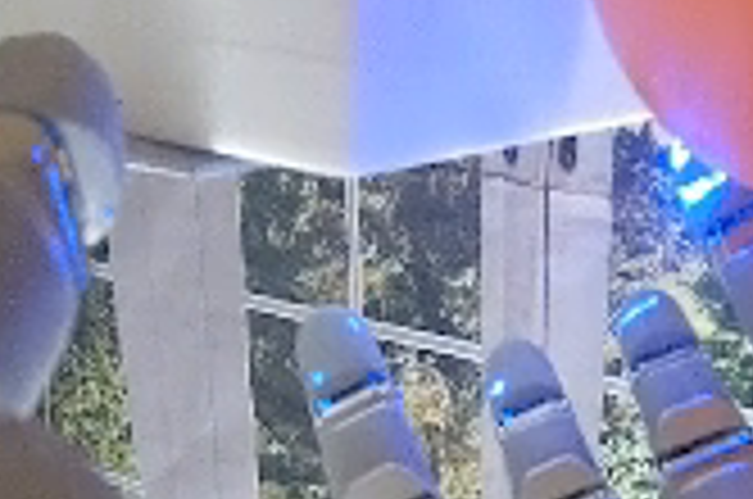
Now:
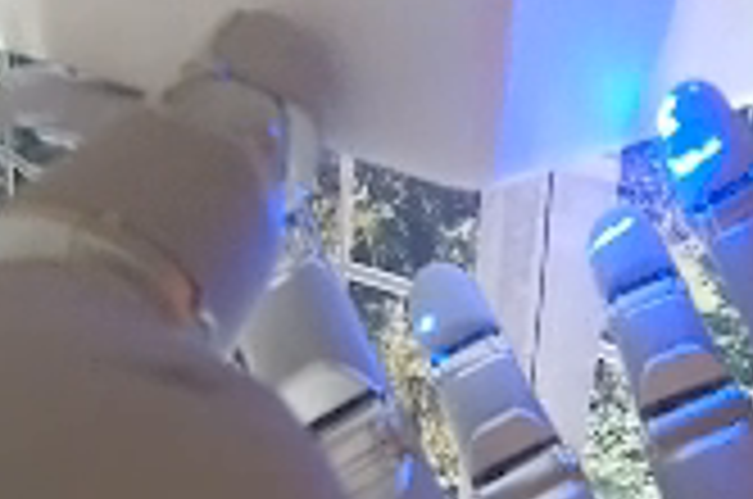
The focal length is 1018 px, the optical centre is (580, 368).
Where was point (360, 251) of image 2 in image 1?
[374, 308]
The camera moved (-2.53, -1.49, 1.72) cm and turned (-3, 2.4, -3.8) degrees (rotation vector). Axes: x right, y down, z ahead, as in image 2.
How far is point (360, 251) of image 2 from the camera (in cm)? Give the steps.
Match in image 1: (374, 308)
Lens distortion: small, but non-square pixels can throw off triangulation
Depth by eye ≈ 75.0 cm
